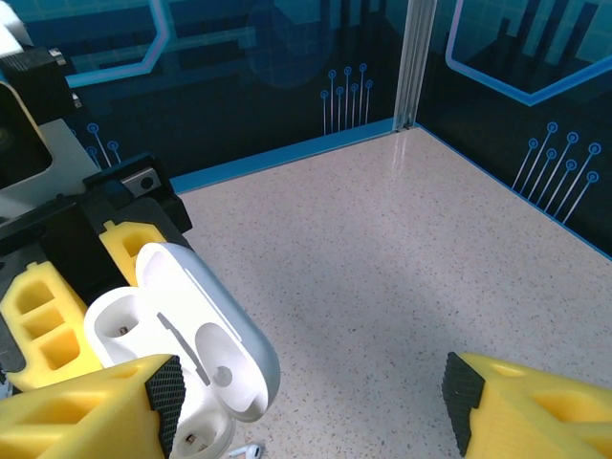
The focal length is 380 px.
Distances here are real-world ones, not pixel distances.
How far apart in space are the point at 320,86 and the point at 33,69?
722 mm

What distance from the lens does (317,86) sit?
0.783 m

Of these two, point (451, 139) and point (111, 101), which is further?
point (451, 139)

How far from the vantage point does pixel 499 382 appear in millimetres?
71

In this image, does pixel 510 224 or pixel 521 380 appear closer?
pixel 521 380

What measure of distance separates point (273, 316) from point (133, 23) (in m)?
0.497

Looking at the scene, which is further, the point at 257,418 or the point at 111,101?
the point at 111,101

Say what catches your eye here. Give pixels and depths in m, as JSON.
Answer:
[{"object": "open case", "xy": [222, 330], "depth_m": 0.100}]

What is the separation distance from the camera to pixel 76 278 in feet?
0.548

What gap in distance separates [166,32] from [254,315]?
1.553 feet

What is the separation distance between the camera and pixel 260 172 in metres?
0.747

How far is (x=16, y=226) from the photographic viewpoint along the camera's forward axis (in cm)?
14.6

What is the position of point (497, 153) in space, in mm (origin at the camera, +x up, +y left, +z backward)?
(155, -368, -720)

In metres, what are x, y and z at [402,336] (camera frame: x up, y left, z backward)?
(-0.131, -0.121, -0.477)

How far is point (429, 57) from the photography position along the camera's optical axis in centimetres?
80.4

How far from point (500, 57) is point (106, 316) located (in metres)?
0.748

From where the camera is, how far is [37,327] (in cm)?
12.3

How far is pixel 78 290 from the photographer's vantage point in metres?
0.170
